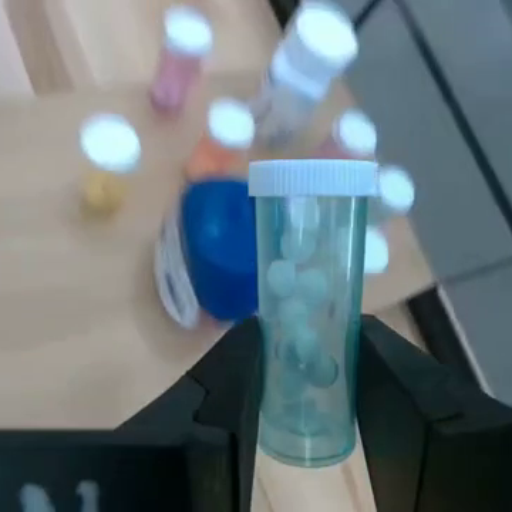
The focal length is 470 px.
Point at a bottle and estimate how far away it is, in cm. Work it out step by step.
Location: (187, 27)
Edge pixels: (161, 56), (201, 64)
Size in the image = sqrt((201 - 161)^2 + (64 - 56)^2) = 41 px
Actual size: about 2.3 cm
Distance from the camera = focal length * actual size / size in the image = 470 * 2.3 / 41 = 26.4 cm
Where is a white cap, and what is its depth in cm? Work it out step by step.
Location: (108, 137)
Edge pixels: (80, 143), (138, 143)
Size in the image = 138 - 80 = 58 px
Actual size: about 2.6 cm
Distance from the camera = focal length * actual size / size in the image = 470 * 2.6 / 58 = 21.1 cm
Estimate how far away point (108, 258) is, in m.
0.262
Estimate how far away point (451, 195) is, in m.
1.678
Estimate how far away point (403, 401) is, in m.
0.071
